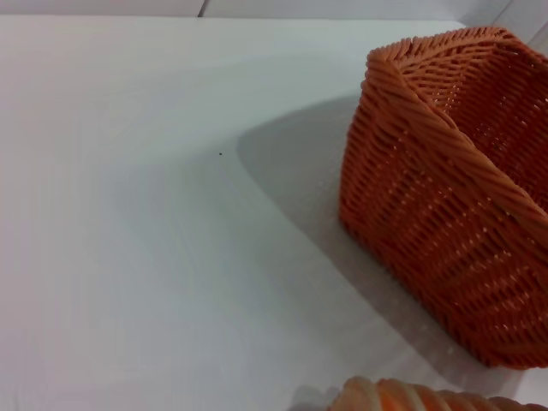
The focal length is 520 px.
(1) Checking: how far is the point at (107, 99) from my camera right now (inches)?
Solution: approx. 10.8 in
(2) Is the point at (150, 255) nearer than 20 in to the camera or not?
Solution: yes
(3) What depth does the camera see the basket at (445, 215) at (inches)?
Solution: approx. 9.4 in
